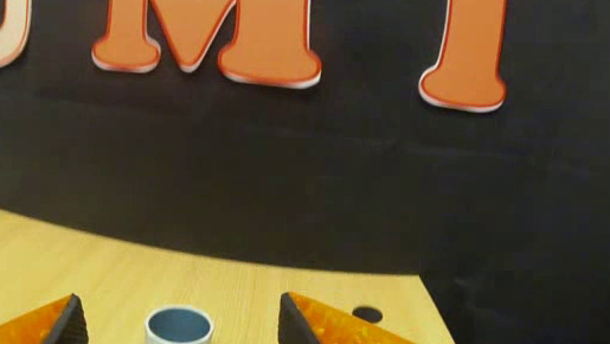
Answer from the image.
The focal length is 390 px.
> Which is nearest the camera out of the spot at pixel <173, 58> and the spot at pixel <254, 223>? Answer in JSON.
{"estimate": "spot at pixel <173, 58>"}
> What's nearer the camera in this picture, the spot at pixel <286, 250> or the spot at pixel <91, 14>? Answer in JSON.
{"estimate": "spot at pixel <91, 14>"}
> Out of the spot at pixel <454, 202> and the spot at pixel <220, 23>, which is closer in? Answer in JSON.
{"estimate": "spot at pixel <220, 23>"}
> I need the actual distance from the spot at pixel <286, 250> to the spot at pixel <220, 23>, not the on-screen one. Use inches. Answer in JSON.
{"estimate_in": 16.6}
> What is the distance between the spot at pixel <173, 58> and the spot at pixel <254, 223>, measured point to point? Use inches. Answer in JSON.
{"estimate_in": 12.6}
